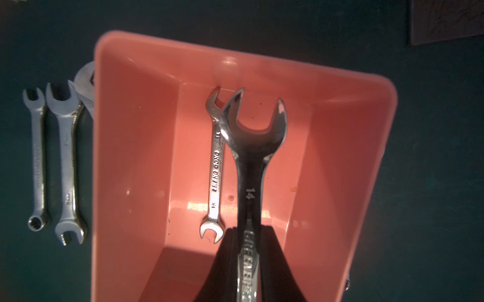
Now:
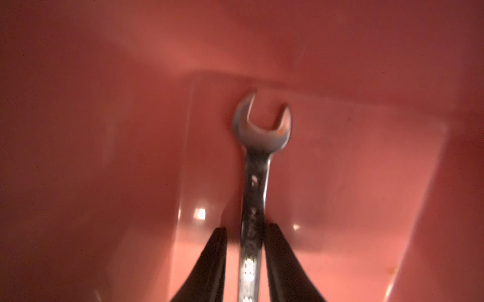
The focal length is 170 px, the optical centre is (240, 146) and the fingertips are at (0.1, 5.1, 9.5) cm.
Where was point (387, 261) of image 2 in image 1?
[290, 185]
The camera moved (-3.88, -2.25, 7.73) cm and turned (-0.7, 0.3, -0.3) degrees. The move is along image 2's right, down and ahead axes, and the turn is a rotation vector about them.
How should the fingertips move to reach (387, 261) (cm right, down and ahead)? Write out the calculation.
In image 1: (290, 185)
Lens distortion: small
Corrected for the turn = (290, 185) rotated by (0.7, -0.3, 0.3) degrees = (289, 183)
Disparity in x = 289 − 387 = -98 px
Pixels from centre = 289 − 240 = 49 px
Depth = (focal length × move right − pixels from centre × move ahead) ÷ disparity = (170 × (-3.88) − 49 × 7.73) ÷ (-98) = (-659.6 − 378.77) ÷ (-98) = -1038.37 ÷ (-98) = 10.6 cm
Right of the camera ≈ 9.2 cm
Down from the camera ≈ 6.7 cm
Offset = (right, down, depth) − fingertips = (9.2, 6.7, 10.6) − (0.1, 5.1, 9.5) = (9.1, 1.6, 1.1) cm
Would the fingertips close on that exact spot? no
